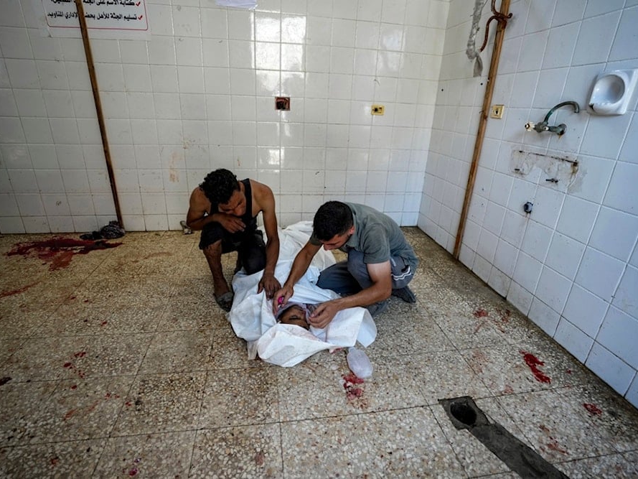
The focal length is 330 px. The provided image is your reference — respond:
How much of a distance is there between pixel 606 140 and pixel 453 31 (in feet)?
5.22

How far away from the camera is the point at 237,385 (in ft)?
4.46

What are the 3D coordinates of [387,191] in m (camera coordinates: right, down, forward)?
(0.62, -0.44, 3.03)

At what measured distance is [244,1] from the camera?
2310 millimetres

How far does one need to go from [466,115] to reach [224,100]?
1.79 m

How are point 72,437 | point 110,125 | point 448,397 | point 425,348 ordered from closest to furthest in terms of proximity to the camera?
point 72,437 < point 448,397 < point 425,348 < point 110,125

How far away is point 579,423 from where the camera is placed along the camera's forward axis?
1253mm

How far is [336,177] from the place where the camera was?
114 inches

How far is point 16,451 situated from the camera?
1085mm

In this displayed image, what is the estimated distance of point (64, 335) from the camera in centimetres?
161

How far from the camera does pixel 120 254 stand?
8.00 feet

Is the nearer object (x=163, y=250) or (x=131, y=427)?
(x=131, y=427)

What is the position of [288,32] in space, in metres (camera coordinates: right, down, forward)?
(-0.22, -1.50, 2.43)

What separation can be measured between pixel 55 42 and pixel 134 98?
56cm

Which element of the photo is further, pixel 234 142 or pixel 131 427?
pixel 234 142

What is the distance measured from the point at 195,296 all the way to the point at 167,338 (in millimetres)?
367

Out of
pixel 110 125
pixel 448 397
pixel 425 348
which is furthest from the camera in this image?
pixel 110 125

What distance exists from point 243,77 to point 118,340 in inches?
76.7

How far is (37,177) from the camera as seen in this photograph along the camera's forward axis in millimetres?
2577

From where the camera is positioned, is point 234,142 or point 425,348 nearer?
point 425,348

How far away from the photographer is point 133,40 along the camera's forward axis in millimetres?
2318

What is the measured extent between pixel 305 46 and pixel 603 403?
8.84 ft

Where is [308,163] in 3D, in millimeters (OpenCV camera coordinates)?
(-90, -640, 2813)
